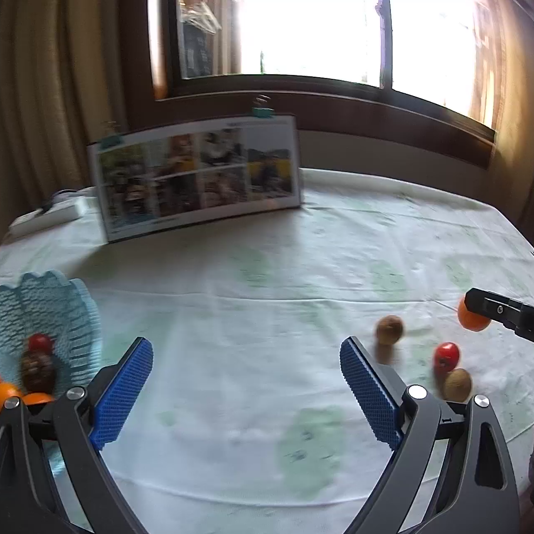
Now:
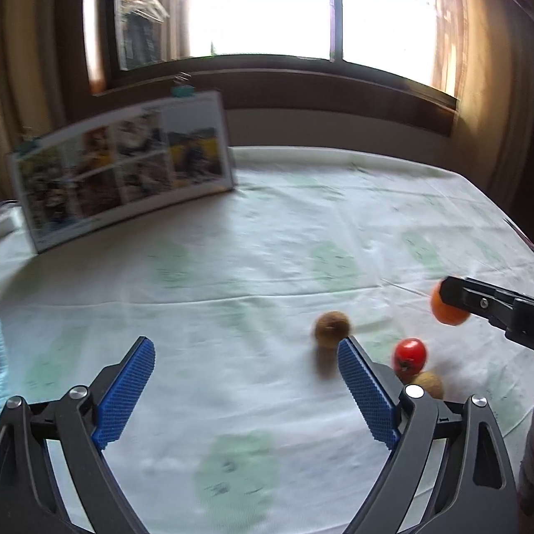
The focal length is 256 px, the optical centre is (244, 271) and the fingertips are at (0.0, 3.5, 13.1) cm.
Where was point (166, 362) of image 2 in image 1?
[252, 347]
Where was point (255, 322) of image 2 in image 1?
[328, 320]
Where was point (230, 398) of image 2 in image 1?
[308, 379]
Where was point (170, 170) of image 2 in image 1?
[247, 183]
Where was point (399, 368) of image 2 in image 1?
[438, 365]
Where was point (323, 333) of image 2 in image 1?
[383, 331]
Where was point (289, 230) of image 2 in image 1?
[351, 248]
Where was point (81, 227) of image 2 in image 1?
[157, 224]
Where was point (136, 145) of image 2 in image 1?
[218, 155]
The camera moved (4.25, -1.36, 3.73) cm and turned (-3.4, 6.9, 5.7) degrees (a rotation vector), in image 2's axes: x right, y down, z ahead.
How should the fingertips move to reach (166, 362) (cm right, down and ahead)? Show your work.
Same point in image 1: (252, 347)
Lens distortion: too large to triangulate
Depth ≈ 16.3 cm
Right of the camera ≈ -5.4 cm
Down from the camera ≈ 6.2 cm
Offset = (right, down, depth) − fingertips = (-5.4, 6.2, 16.3) − (0.0, 3.5, 13.1) = (-5.4, 2.7, 3.2) cm
Between the fingers? no
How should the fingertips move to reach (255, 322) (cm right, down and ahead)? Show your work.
Same point in image 1: (328, 320)
Lens distortion: too large to triangulate
Depth ≈ 18.6 cm
Right of the camera = (x − centre x) × depth / focal length = (255 − 244) × 18.6 / 256 = 0.8 cm
Down from the camera = (y − centre y) × depth / focal length = (322 − 271) × 18.6 / 256 = 3.7 cm
Offset = (right, down, depth) − fingertips = (0.8, 3.7, 18.6) − (0.0, 3.5, 13.1) = (0.8, 0.2, 5.5) cm
Between the fingers? no
